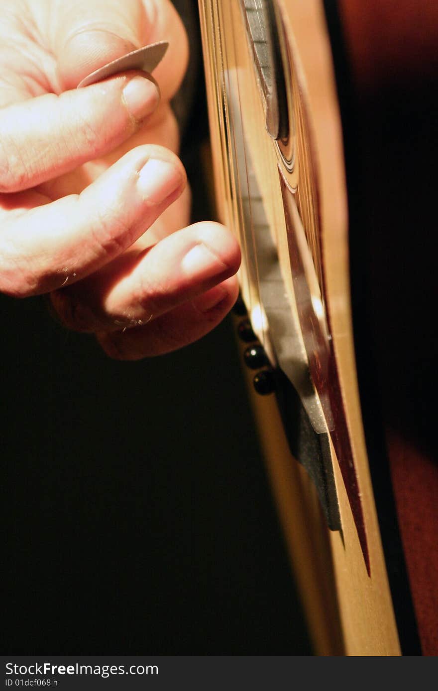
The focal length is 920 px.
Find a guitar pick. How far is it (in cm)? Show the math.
Pixel: (129, 63)
Edges: (77, 84), (168, 46)
Apparent size = √((168 − 77)² + (84 − 46)²) = 99 px
Physical size ≈ 2.5 cm
Depth = focal length × physical size ÷ apparent size = 920 × 2.5 ÷ 99 = 23.2 cm
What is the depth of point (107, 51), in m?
0.25
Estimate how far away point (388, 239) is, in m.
0.16
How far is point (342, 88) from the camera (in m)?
0.16
